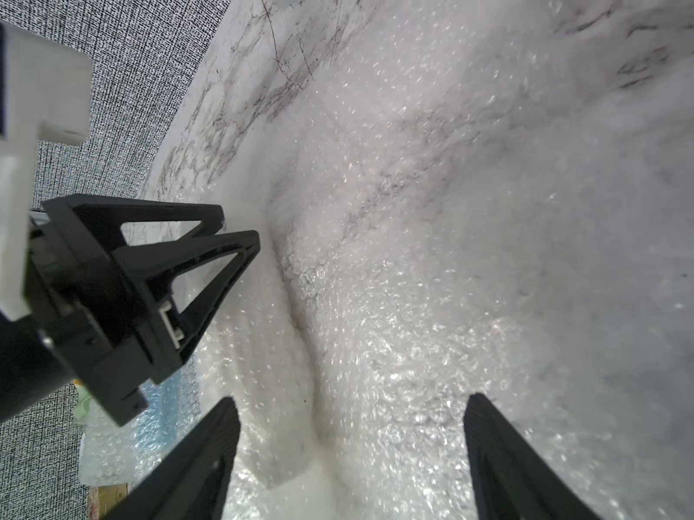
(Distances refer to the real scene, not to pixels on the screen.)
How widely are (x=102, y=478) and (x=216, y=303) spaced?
33.0cm

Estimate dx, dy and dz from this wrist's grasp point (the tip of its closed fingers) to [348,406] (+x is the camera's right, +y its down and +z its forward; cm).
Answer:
(0.1, 4.4, 10.4)

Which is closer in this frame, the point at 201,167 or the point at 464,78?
the point at 464,78

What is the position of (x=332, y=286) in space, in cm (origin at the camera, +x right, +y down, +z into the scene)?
(-1.1, 1.8, 22.1)

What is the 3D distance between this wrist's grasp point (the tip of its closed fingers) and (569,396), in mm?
95

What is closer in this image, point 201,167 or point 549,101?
point 549,101

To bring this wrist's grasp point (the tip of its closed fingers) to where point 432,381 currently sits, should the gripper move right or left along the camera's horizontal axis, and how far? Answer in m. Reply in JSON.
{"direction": "right", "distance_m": 0.047}

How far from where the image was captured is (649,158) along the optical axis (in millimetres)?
111

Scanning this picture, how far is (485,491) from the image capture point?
0.086 metres

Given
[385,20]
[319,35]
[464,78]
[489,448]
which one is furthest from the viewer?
[319,35]

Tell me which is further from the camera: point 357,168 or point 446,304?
point 357,168

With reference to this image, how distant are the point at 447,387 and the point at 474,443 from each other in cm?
6.6

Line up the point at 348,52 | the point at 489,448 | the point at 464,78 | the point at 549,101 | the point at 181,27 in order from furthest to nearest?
the point at 181,27 → the point at 348,52 → the point at 464,78 → the point at 549,101 → the point at 489,448

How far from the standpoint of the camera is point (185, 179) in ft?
1.587

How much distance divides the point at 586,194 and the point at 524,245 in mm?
30

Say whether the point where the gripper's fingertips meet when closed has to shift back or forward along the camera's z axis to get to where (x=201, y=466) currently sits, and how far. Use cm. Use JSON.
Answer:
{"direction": "back", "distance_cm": 2.2}

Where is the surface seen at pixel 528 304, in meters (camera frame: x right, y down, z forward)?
(0.082, 0.019, 0.134)

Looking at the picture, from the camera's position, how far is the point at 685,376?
0.102m

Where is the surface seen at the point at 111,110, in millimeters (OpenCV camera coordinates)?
(-423, -251, 509)

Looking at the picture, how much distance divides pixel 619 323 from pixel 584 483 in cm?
6.0

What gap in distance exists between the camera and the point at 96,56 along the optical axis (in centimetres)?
43.0

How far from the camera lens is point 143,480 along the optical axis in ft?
0.217

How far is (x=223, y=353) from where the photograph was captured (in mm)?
189

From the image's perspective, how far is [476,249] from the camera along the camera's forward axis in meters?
0.152

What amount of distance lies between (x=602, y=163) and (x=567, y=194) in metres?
0.016

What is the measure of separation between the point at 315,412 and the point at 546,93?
9.05 inches

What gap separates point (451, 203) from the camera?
0.535 feet
